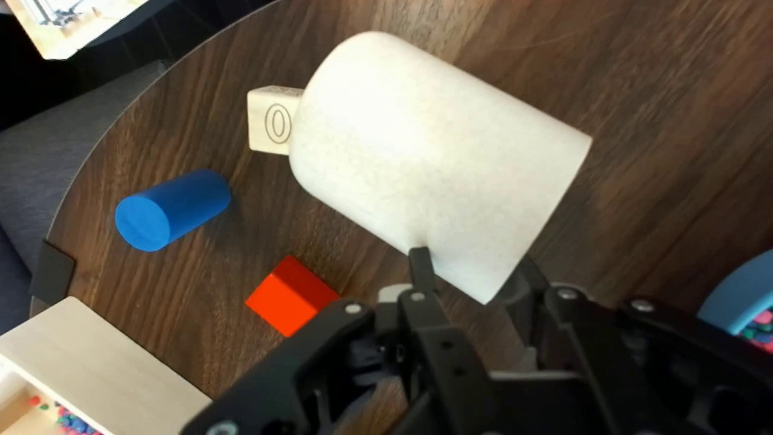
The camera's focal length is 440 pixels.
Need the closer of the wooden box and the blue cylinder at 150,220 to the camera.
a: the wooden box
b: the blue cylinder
b
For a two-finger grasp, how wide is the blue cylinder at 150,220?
1.1 inches
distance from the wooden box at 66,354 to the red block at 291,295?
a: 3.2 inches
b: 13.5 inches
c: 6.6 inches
c
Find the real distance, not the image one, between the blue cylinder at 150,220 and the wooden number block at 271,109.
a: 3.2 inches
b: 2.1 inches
a
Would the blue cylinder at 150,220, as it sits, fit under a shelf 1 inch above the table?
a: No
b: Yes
a
